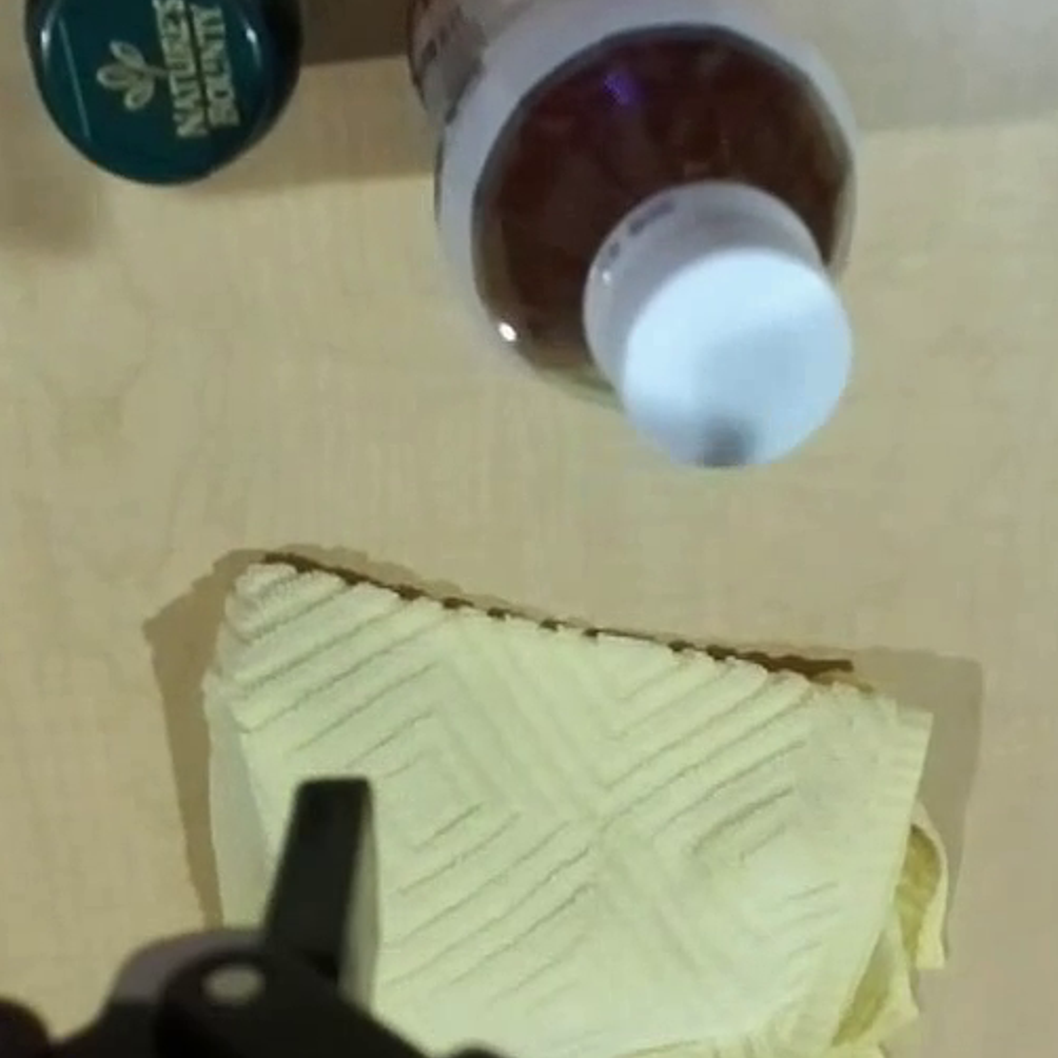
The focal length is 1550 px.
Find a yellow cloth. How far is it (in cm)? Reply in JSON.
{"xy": [664, 890], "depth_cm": 45.4}
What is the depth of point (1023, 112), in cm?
38.8
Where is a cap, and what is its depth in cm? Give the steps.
Pixel: (721, 348)
Edge pixels: (660, 194), (773, 460)
Size in pixels = √((773 − 660)² + (460 − 194)²) = 289 px
Real size ≈ 3.6 cm
Depth = focal length × real size / size in pixels = 1550 × 3.6 / 289 = 19.3 cm
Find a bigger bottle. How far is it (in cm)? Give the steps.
Pixel: (645, 131)
Edge pixels: (437, 194), (852, 194)
Size in pixels = 852 − 437 = 415 px
Real size ≈ 6.2 cm
Depth = focal length × real size / size in pixels = 1550 × 6.2 / 415 = 23.2 cm
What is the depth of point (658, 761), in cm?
45.8
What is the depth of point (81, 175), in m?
0.374
